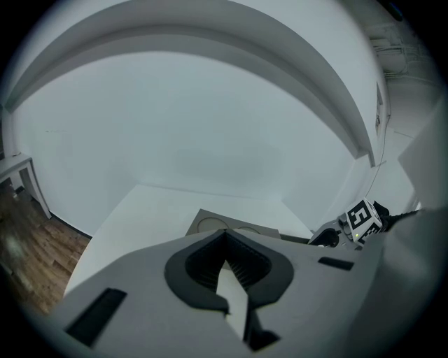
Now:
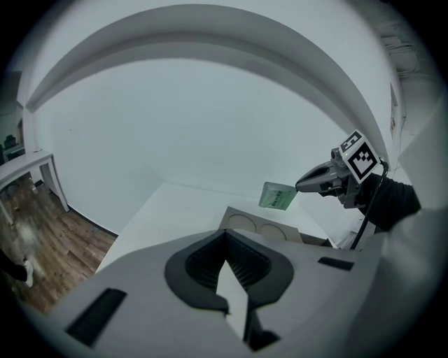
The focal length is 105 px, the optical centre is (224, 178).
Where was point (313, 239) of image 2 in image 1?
[297, 240]
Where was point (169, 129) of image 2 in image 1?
[140, 125]
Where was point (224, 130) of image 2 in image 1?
[198, 125]
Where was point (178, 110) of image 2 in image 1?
[150, 105]
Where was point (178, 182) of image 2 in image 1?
[152, 182]
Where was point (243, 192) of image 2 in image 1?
[222, 191]
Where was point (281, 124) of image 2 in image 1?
[260, 119]
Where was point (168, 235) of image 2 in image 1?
[136, 242]
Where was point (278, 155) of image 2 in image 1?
[258, 152]
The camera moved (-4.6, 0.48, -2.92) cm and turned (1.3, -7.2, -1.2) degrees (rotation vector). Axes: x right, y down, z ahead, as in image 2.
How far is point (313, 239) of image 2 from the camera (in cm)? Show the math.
Same point in image 1: (297, 240)
Lens distortion: too large to triangulate
Depth by eye ~ 28.4 cm
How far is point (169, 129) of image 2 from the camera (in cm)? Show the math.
Same point in image 1: (140, 125)
Lens distortion: too large to triangulate
Depth by eye ~ 39.1 cm
